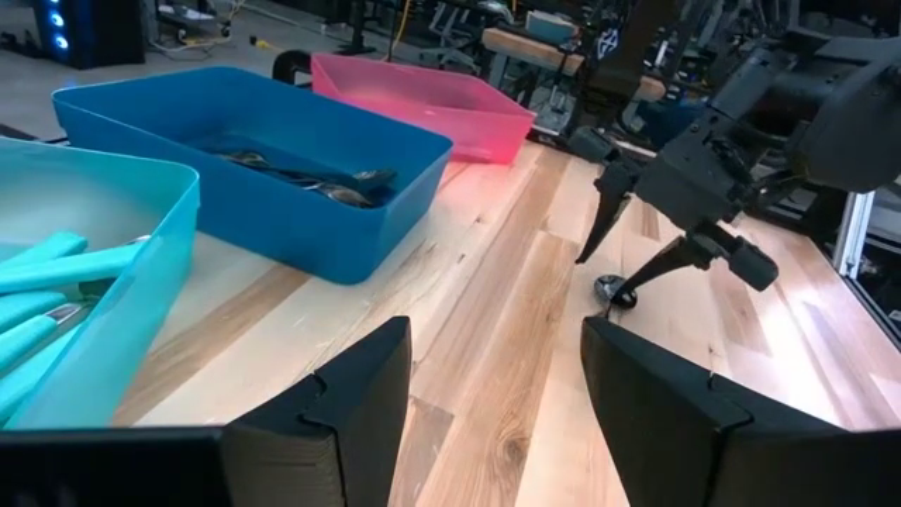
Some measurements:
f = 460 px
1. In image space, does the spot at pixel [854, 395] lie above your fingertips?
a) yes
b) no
b
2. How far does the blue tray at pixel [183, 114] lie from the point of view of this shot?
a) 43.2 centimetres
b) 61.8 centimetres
a
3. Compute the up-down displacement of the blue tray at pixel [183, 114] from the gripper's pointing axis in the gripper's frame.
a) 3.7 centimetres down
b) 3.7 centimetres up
b
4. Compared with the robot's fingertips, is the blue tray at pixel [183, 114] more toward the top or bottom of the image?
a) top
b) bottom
a
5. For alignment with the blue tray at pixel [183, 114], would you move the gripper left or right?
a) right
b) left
b
